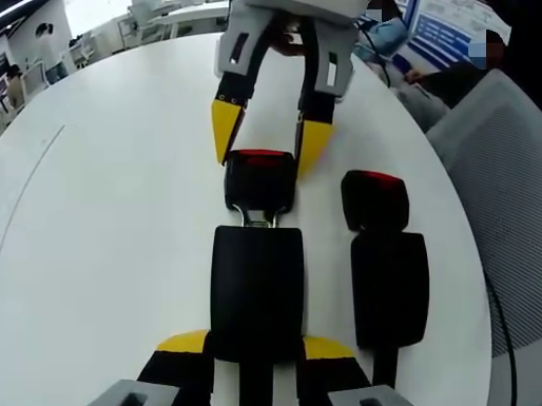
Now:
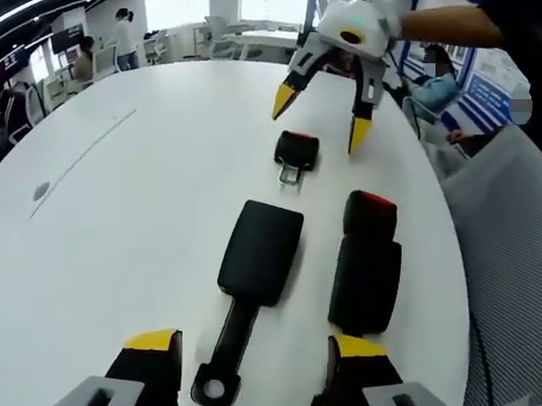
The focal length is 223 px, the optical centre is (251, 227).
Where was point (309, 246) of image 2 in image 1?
[311, 256]
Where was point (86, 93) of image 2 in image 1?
[17, 121]
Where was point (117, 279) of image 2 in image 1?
[97, 358]
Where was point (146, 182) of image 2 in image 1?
[88, 219]
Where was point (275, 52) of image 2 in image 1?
[206, 23]
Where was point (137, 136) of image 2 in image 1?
[69, 159]
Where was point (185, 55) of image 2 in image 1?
[113, 51]
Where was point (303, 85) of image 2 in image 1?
moved
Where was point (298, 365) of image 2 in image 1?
hidden
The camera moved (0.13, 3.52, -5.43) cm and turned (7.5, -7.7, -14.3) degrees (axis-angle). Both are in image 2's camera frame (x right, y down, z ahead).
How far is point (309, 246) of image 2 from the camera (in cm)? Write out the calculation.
Same point in image 1: (311, 256)
Lens distortion: small
With the camera's turn undone = (311, 256) rotated by (-7.5, 7.7, 14.3) degrees = (333, 307)
Parallax in y = 307 − 246 = 61 px
Pixels from centre = 307 − 227 = 80 px
Depth = (focal length × move down − pixels from centre × move ahead) ÷ parallax = (223 × 3.52 − 80 × (-5.43)) ÷ 61 = (784.96 − (-434.4)) ÷ 61 = 1219.36 ÷ 61 = 20.0 cm
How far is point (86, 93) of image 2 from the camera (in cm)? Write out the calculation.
Same point in image 1: (17, 121)
Lens distortion: too large to triangulate
Depth ≈ 55.6 cm
